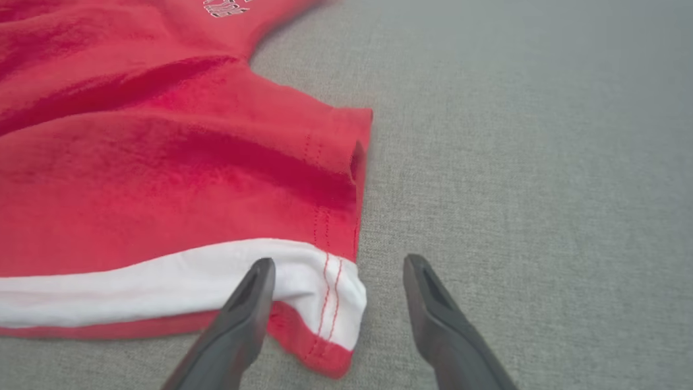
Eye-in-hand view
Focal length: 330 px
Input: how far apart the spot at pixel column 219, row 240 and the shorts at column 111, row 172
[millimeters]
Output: 70 mm
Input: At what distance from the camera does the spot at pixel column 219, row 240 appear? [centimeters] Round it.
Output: 12 cm
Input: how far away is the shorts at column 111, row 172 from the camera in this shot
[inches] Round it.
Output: 6 in
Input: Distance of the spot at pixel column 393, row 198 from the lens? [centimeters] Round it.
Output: 15 cm
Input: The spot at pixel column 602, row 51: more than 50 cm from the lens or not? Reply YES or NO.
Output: NO
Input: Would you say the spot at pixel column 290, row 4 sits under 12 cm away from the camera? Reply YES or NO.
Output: NO
